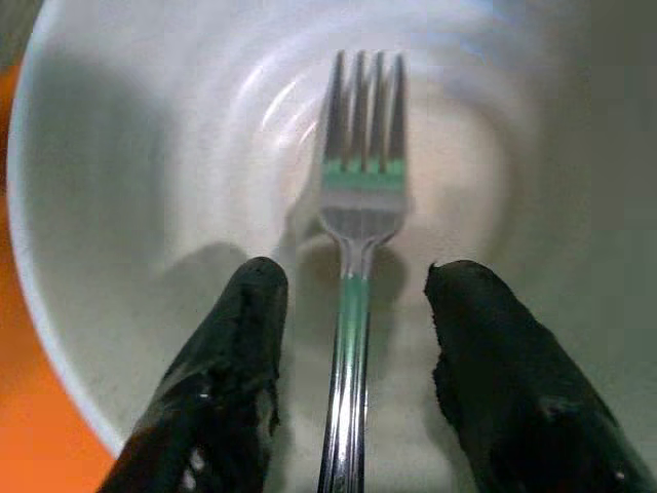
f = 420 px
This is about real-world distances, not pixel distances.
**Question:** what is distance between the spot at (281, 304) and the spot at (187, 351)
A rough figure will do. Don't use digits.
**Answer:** One inch

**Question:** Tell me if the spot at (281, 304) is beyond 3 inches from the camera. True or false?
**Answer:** True

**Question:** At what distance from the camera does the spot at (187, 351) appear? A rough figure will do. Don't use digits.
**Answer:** Three inches

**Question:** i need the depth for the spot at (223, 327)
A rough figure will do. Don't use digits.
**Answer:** Three inches

